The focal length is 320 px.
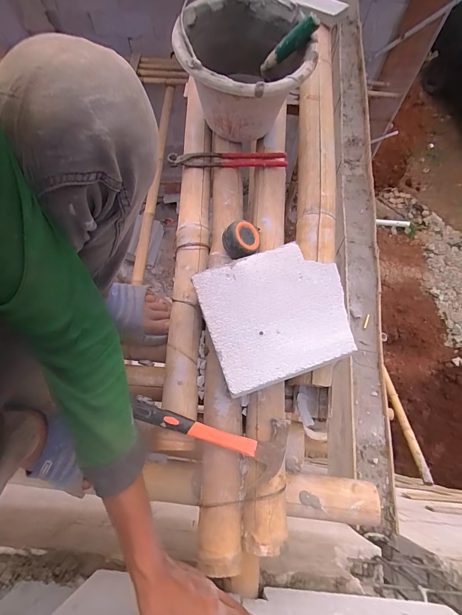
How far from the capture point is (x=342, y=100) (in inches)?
61.33

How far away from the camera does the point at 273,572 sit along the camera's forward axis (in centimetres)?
61.9

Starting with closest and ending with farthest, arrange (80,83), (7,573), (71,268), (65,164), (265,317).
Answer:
(80,83) < (65,164) < (71,268) < (265,317) < (7,573)

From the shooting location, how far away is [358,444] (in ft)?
3.516

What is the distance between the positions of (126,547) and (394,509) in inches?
37.86

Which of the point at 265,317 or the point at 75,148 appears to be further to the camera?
the point at 265,317

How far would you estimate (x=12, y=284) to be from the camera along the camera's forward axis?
25.8 cm

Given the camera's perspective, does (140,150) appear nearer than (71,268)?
Yes

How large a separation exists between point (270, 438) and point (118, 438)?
0.252 m

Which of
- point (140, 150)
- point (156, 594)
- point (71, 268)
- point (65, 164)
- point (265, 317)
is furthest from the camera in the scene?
point (265, 317)

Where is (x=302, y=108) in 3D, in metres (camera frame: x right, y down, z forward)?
(0.169, -0.471, 0.764)

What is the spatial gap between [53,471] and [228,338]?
0.344m

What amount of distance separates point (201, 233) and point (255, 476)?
1.441 feet

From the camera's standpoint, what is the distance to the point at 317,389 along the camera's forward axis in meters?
0.593

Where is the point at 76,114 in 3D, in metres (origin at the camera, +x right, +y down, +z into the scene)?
(-0.108, -0.135, 0.227)

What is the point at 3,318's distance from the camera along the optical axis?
0.936ft

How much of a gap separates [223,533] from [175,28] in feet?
2.661

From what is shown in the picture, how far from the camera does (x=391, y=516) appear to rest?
0.984 metres

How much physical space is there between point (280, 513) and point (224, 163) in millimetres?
652

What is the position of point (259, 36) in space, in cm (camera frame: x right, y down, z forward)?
(5.4, -51.1, 61.1)

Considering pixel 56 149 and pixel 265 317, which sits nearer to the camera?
pixel 56 149

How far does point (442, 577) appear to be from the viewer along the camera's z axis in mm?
725

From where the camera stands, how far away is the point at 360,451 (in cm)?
106.7
